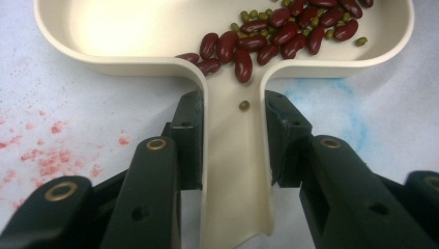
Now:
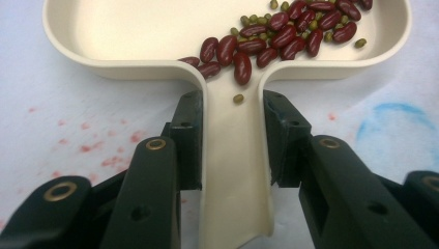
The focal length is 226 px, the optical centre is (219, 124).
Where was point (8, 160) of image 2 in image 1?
out of view
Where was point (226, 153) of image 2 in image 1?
moved
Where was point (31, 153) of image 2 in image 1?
out of view
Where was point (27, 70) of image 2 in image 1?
out of view
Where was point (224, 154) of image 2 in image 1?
moved
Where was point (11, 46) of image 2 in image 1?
out of view
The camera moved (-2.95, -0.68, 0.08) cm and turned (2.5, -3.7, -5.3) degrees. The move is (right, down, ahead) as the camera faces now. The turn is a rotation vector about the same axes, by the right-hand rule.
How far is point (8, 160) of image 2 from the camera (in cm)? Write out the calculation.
Same point in image 1: out of view, so can't triangulate
Depth: about 10.8 cm
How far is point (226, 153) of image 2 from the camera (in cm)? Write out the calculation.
Same point in image 1: it moved, so can't triangulate
Depth: about 9.9 cm
